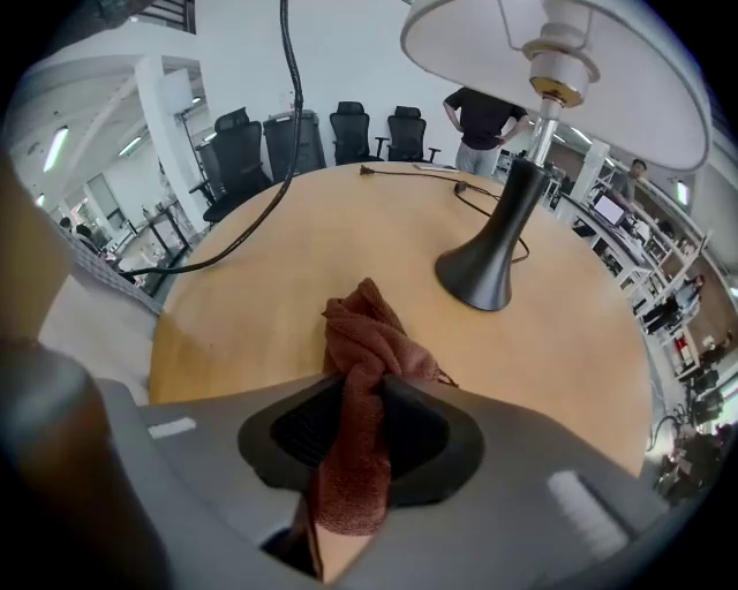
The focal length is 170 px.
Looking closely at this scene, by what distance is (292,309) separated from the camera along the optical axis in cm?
15.9

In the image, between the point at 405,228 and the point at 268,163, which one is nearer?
the point at 405,228

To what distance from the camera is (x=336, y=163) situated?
1.78 m

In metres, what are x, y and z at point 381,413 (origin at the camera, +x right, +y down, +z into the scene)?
(0.008, 0.070, 0.086)

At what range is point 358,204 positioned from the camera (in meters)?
0.30

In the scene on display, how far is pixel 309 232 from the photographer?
9.56 inches

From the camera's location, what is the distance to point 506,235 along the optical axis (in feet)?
0.41

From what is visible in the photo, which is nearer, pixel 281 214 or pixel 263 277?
pixel 263 277

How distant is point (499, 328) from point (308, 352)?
179 mm

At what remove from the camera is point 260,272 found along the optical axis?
19.0 cm

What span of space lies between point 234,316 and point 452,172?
28.60 inches

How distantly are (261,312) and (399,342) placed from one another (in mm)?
135

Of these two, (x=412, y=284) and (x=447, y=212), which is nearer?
(x=412, y=284)

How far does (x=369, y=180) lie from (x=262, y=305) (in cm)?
40.0

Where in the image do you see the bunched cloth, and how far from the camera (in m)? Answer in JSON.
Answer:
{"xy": [362, 340], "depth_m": 0.109}

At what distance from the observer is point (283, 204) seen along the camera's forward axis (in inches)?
12.27

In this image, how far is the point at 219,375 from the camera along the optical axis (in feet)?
0.37

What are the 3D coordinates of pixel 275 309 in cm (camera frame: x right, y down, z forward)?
(-9.1, 2.0, 15.9)

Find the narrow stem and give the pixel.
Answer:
(525, 190)
